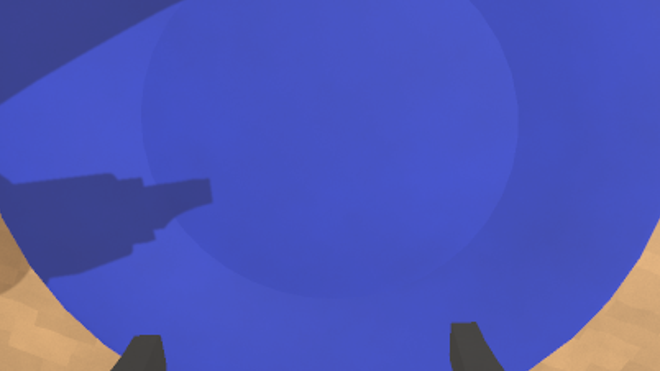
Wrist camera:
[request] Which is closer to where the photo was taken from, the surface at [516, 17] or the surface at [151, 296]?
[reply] It looks like the surface at [516, 17] is nearer.
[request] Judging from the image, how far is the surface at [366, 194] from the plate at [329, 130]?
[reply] Just about 0.030 meters.
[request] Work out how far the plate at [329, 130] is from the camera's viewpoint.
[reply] Looks like 0.234 meters.
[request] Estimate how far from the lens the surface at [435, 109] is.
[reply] It's about 0.228 meters away.
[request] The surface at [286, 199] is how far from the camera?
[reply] That's 0.246 meters.
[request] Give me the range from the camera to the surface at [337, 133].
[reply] Depth: 0.234 meters.
